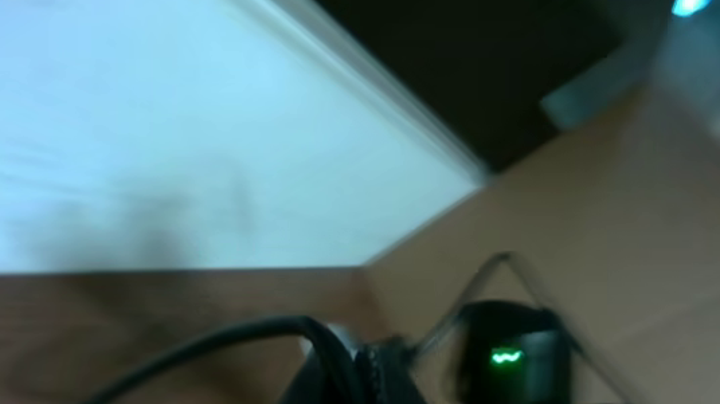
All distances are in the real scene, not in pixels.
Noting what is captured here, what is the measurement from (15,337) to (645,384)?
98.4 cm

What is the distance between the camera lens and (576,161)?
2.979ft

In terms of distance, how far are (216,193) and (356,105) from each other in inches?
7.16

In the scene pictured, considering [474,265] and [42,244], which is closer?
[42,244]

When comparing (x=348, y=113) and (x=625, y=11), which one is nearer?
(x=348, y=113)

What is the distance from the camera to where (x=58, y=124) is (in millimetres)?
300

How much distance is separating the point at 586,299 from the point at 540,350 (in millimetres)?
715

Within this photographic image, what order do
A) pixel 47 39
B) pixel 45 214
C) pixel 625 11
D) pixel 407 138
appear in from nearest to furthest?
1. pixel 47 39
2. pixel 45 214
3. pixel 407 138
4. pixel 625 11

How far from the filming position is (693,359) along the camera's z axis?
0.790 m

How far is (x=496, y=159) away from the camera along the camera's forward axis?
98.7cm

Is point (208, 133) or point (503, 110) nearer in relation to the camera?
point (208, 133)

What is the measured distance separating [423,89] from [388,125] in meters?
0.150

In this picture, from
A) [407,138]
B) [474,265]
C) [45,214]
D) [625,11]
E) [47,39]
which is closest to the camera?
[47,39]

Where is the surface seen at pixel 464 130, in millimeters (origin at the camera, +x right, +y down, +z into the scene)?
(196, -134, 832)

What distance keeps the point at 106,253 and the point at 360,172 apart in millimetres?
331

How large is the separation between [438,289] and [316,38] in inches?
30.11

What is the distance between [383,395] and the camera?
2.69 inches

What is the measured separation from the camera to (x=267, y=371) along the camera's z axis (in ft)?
2.062

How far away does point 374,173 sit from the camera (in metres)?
0.646

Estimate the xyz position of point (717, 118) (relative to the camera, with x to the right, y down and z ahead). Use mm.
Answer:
(691, -160, 851)

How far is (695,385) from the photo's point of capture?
2.576 ft

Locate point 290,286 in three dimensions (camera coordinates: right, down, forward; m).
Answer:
(-0.129, 0.158, 0.807)

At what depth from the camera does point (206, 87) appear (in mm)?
339
